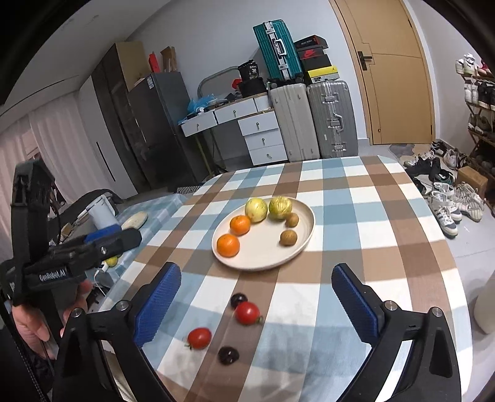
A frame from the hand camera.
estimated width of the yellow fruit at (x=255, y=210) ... 5cm
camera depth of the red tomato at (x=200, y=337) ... 21cm
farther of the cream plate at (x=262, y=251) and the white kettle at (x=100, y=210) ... the white kettle
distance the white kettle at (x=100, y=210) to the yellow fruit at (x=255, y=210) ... 104cm
